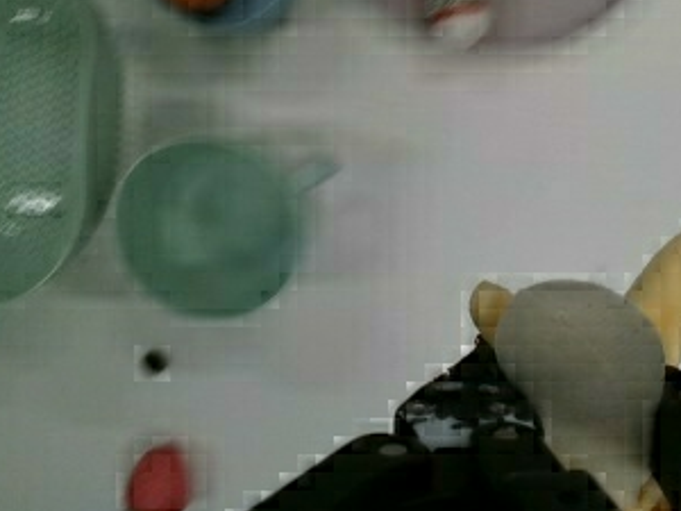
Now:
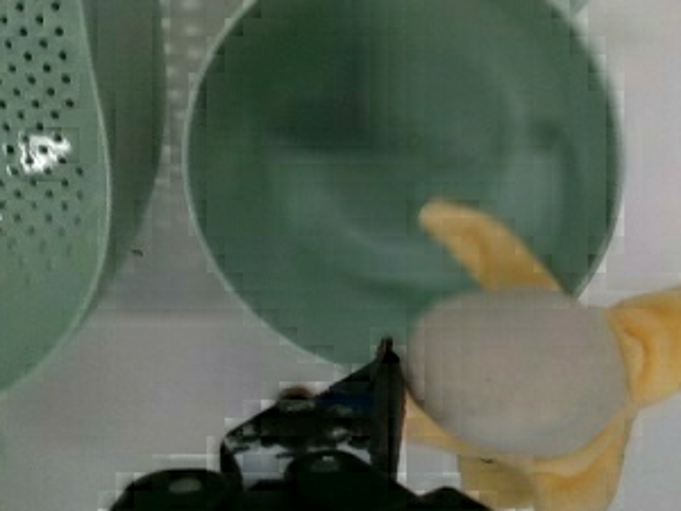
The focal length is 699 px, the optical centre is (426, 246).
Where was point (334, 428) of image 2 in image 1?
on the gripper
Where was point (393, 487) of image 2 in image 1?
on the gripper
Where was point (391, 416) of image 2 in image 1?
on the gripper
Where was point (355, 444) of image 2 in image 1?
on the gripper
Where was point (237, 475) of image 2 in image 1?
on the gripper
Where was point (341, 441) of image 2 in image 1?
on the gripper
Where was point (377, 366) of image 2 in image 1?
on the gripper
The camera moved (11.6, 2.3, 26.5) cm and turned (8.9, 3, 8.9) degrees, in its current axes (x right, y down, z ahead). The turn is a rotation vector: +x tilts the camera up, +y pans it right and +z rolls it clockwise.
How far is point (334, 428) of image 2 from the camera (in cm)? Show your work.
Same point in image 1: it moves with the camera, so can't triangulate
Depth by eye ≈ 11.6 cm
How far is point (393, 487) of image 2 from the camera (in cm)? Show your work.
Same point in image 1: it moves with the camera, so can't triangulate
Depth by eye ≈ 9.8 cm
